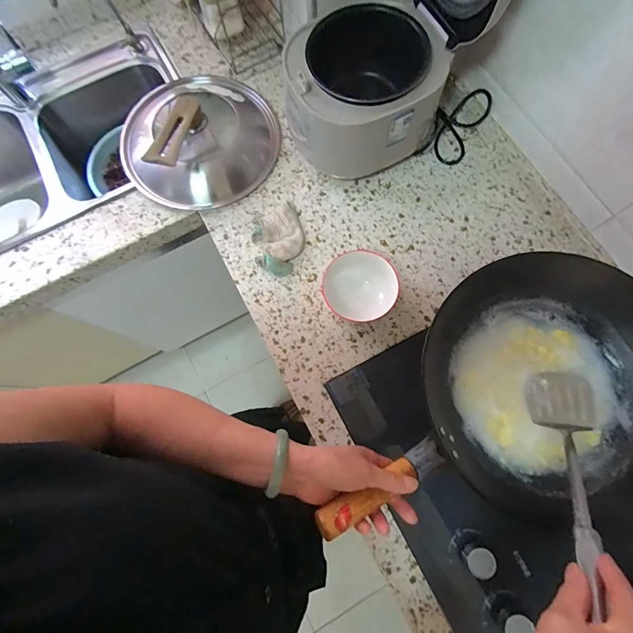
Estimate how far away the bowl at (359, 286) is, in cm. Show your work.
Edge pixels: (320, 286), (399, 286)
Actual span ≈ 14.0 cm
Span in the image = 399 − 320 = 79 px
Focal length ≈ 350 px
Depth = focal length × actual span / span in the image = 350 × 14.0 / 79 = 62.0 cm
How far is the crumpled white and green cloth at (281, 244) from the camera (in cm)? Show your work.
Edge pixels: (283, 203), (282, 277)
Actual span ≈ 13.9 cm
Span in the image = √((283 − 282)² + (277 − 203)²) = 74 px
Depth = focal length × actual span / span in the image = 350 × 13.9 / 74 = 65.7 cm
